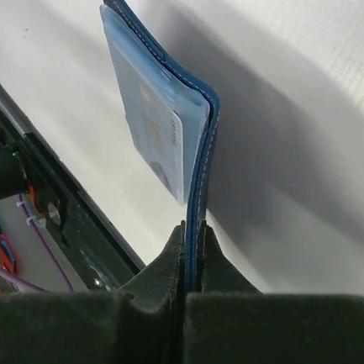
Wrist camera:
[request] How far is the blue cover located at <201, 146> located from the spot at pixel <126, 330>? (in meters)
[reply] 0.083 m
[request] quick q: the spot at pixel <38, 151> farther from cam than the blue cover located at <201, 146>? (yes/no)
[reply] Yes
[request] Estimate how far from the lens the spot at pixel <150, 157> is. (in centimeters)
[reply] 18.6 cm
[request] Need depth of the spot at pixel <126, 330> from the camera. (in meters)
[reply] 0.039 m
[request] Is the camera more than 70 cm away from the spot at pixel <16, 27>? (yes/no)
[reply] No
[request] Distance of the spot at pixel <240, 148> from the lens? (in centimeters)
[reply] 17.3 cm
